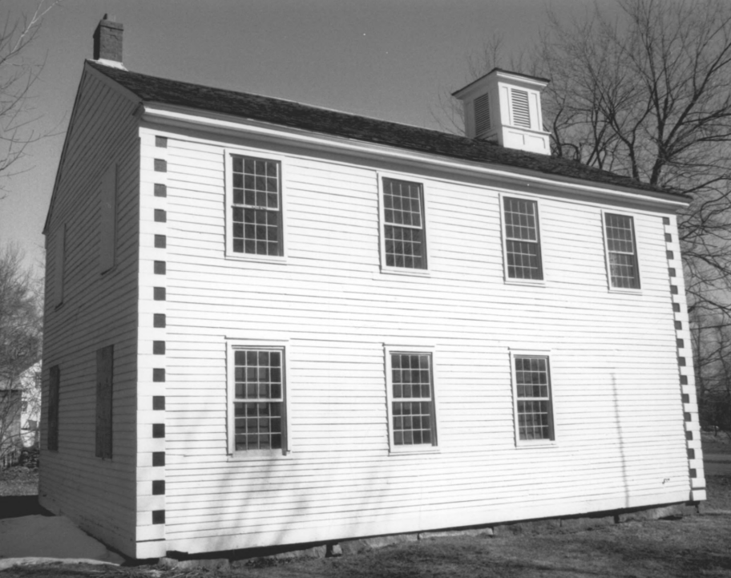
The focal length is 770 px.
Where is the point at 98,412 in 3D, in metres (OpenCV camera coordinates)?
(-4.70, 2.18, 13.49)

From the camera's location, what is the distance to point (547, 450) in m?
15.4

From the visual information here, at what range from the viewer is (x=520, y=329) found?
15570mm

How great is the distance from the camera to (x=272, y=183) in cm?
1324

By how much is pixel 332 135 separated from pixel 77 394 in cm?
728

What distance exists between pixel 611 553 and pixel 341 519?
471cm

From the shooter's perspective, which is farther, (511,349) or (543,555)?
(511,349)

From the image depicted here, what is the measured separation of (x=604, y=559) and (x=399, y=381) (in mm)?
4530

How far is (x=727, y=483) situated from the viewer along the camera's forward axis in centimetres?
2452

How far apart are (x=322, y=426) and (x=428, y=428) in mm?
2250

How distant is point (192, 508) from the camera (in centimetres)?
1135

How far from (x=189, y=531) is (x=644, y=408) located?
34.4ft

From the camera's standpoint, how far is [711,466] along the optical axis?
108ft

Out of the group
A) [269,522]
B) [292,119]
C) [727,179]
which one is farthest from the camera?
[727,179]

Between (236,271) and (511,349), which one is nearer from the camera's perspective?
(236,271)

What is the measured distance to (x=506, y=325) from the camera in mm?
15414

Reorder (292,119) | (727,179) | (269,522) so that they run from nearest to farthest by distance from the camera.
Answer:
(269,522) < (292,119) < (727,179)

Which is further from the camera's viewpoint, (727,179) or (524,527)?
(727,179)

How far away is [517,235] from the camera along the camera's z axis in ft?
52.9

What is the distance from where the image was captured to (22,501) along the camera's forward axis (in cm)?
2036

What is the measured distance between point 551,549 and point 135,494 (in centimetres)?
717

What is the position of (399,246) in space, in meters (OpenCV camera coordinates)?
(0.65, -0.80, 14.50)

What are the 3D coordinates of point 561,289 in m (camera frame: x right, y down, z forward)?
(4.18, 0.02, 16.34)
